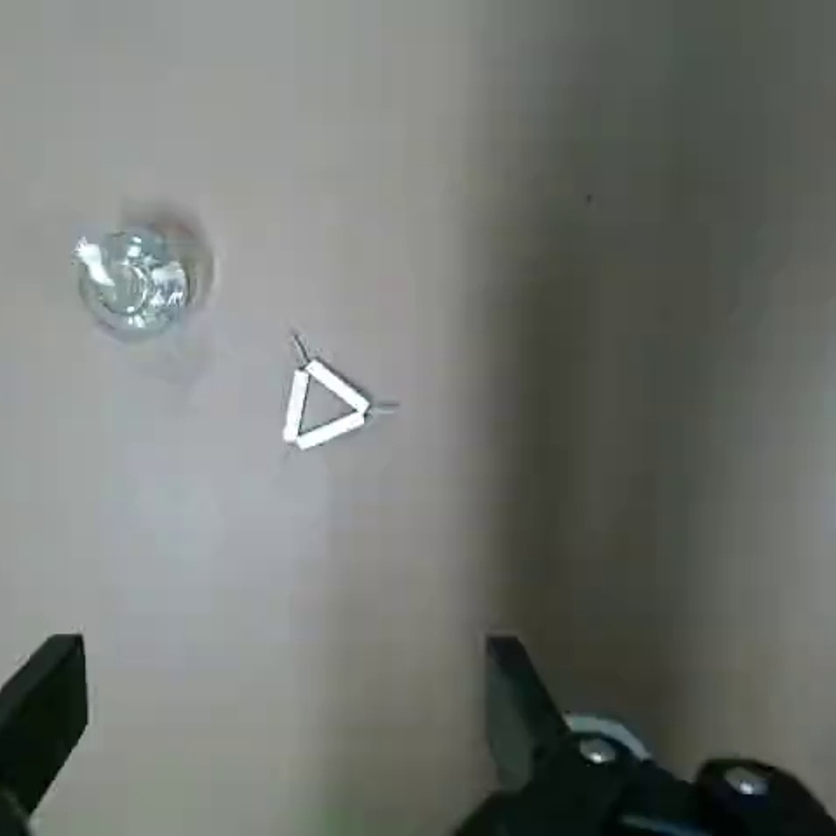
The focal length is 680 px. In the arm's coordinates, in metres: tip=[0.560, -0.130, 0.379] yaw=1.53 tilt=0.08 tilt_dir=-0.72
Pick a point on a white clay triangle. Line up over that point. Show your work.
White clay triangle: pixel (323, 408)
Going straight down, the gripper lands at: (348, 399)
Error right in the image ~ -0.020 m
Error up in the image ~ -0.008 m
Image right, in the arm's axes = (cos(yaw), sin(yaw)) = (cos(1.53), sin(1.53)) = (0.041, 0.999)
Image up, in the arm's axes = (-sin(yaw), cos(yaw)) = (-0.999, 0.041)
Move = error right * image right + error up * image up = -0.020 * (0.041, 0.999) + (-0.008) * (-0.999, 0.041) = (0.007, -0.020) m
New position = tip + move = (0.560, -0.130) + (0.007, -0.020) = (0.567, -0.150) m
Length of the move = sqrt(0.007**2 + (-0.020)**2) = 0.021 m
Lined up to begin with (within 0.02 m)? 0.021 >= 0.02, so no
